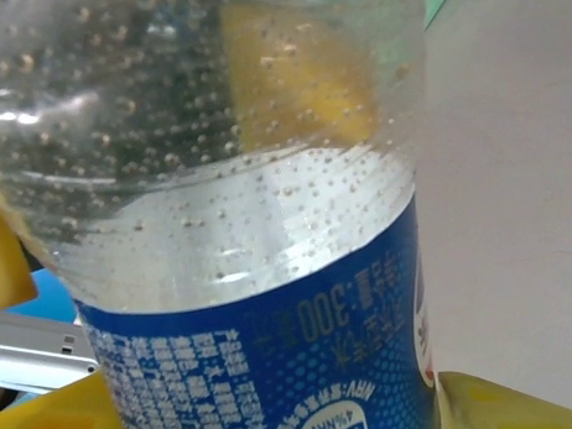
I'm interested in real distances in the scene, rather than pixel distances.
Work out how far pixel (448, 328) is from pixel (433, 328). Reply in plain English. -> Best guess: 0.5 inches.
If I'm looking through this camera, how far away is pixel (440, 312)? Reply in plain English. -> Depth: 15.7 inches.
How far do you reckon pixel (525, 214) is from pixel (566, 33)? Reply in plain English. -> approx 6.6 inches
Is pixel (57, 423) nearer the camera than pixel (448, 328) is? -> yes
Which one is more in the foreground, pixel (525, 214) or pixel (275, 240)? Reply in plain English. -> That would be pixel (275, 240).
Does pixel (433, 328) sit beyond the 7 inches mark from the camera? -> yes
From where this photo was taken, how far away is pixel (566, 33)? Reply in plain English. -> It's roughly 16.1 inches from the lens.
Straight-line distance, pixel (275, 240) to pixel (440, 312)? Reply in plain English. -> Looks like 14.8 inches.
